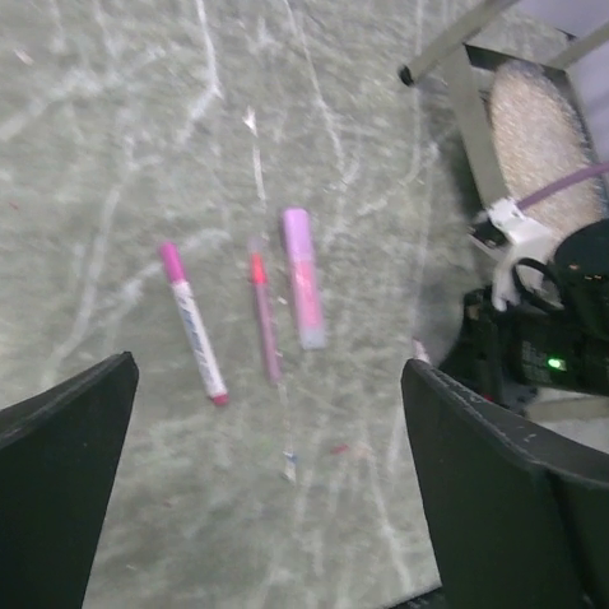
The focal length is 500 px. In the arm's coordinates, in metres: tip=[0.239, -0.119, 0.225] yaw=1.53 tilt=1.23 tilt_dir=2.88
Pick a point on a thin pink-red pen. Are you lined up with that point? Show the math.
Thin pink-red pen: pixel (264, 319)
Where the gripper would land if it went straight down: (109, 414)
Error right in the picture: about 0.107 m
Error up in the picture: about 0.078 m
Picture right, in the arm's axes = (cos(yaw), sin(yaw)) = (cos(1.53), sin(1.53)) = (0.041, 0.999)
Picture up, in the arm's axes = (-sin(yaw), cos(yaw)) = (-0.999, 0.041)
Move = error right * picture right + error up * picture up = 0.107 * (0.041, 0.999) + 0.078 * (-0.999, 0.041) = (-0.074, 0.110) m
Goal = tip + move = (0.239, -0.119) + (-0.074, 0.110) = (0.165, -0.009) m
Distance to move = sqrt((-0.074)^2 + 0.110^2) = 0.133 m
Lined up (within 0.02 m)? 0.133 >= 0.02, so no
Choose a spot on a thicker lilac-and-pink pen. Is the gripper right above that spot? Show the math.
Thicker lilac-and-pink pen: pixel (303, 278)
Where the gripper would land if it went straight down: (109, 414)
Error right in the picture: about 0.137 m
Error up in the picture: about 0.116 m
Picture right, in the arm's axes = (cos(yaw), sin(yaw)) = (cos(1.53), sin(1.53)) = (0.041, 0.999)
Picture up, in the arm's axes = (-sin(yaw), cos(yaw)) = (-0.999, 0.041)
Move = error right * picture right + error up * picture up = 0.137 * (0.041, 0.999) + 0.116 * (-0.999, 0.041) = (-0.110, 0.142) m
Goal = tip + move = (0.239, -0.119) + (-0.110, 0.142) = (0.129, 0.023) m
Distance to move = sqrt((-0.110)^2 + 0.142^2) = 0.180 m
Lined up (within 0.02 m)? 0.180 >= 0.02, so no
